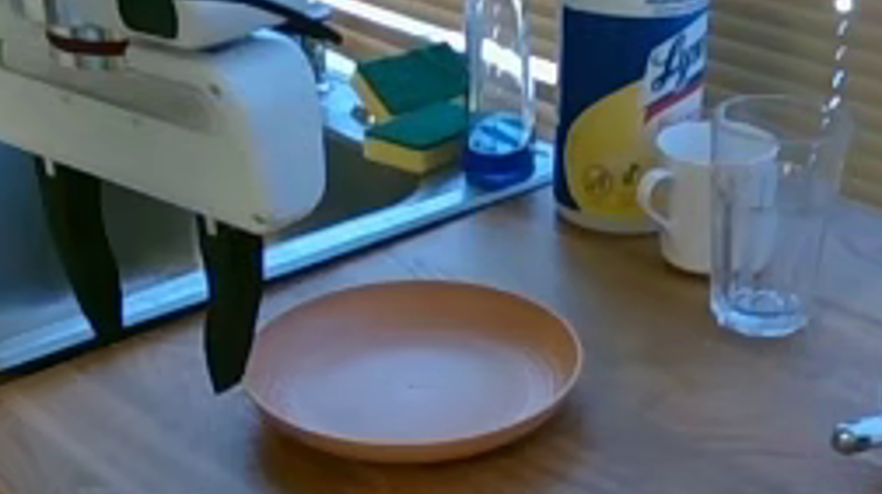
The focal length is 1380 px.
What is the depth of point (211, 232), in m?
0.59
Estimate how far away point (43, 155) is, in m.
0.64
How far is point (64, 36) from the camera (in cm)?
57.3
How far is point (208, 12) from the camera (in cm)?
51.5
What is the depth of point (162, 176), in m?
0.59
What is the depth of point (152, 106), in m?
0.58
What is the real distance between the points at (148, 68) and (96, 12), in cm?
2.9
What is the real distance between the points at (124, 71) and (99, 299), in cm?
13.9
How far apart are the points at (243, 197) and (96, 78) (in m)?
0.09
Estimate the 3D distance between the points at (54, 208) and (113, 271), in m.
0.04
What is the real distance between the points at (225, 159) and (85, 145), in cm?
9.1
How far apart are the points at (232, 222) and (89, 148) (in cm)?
8.0
